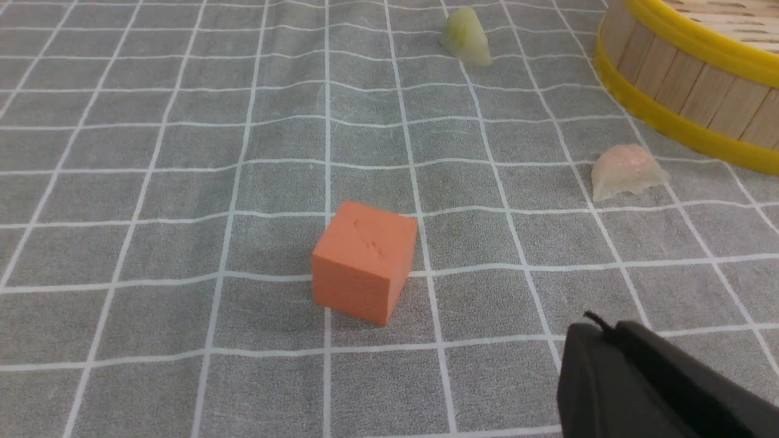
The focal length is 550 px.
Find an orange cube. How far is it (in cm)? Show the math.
Pixel: (364, 261)
Edge pixels: (344, 313), (379, 209)
Size in pixels = √((379 - 344)² + (313 - 209)²) = 110 px
Actual size ≈ 4.7 cm
Depth = focal length · actual size / size in pixels = 550 · 4.7 / 110 = 23.5 cm
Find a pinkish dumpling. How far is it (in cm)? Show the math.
Pixel: (627, 172)
Edge pixels: (590, 177), (658, 163)
Size in pixels = √((658 - 590)² + (177 - 163)²) = 69 px
Actual size ≈ 4.2 cm
Depth = focal length · actual size / size in pixels = 550 · 4.2 / 69 = 33.5 cm
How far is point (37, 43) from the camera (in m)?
0.373
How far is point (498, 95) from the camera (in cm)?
37.1
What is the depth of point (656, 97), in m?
0.346
